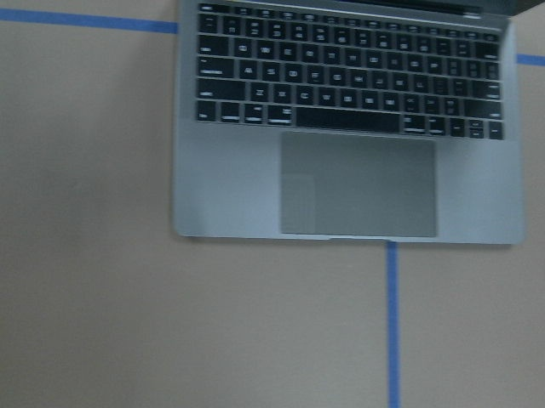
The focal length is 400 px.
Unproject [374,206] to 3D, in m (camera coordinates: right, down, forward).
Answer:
(0.087, 0.000, 0.337)

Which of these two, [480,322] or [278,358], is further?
[480,322]

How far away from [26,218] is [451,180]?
35.2 cm

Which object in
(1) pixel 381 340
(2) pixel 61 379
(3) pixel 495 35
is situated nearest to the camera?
(2) pixel 61 379

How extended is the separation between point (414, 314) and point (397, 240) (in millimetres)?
67

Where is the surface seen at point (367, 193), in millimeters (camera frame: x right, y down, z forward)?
(81, -11, 337)

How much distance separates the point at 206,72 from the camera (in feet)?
1.07

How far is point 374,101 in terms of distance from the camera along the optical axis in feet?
1.13

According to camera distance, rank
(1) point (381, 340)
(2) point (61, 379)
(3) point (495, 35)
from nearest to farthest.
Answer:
(2) point (61, 379) → (1) point (381, 340) → (3) point (495, 35)

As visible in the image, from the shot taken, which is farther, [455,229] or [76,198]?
[455,229]

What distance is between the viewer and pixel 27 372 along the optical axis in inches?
11.67

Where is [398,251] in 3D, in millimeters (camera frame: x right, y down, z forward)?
(110, 40, 344)

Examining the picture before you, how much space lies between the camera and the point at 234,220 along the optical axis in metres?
0.33

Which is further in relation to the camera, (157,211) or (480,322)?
(480,322)

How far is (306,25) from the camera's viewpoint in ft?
1.13

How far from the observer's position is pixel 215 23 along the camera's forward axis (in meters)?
0.33

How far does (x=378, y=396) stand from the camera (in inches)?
13.04

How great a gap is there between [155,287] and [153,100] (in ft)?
0.50

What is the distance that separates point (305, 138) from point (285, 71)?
5.9 centimetres

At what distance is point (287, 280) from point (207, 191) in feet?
0.33

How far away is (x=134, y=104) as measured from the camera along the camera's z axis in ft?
1.05

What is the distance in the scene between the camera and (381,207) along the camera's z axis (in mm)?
337

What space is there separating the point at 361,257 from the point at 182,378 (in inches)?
6.90
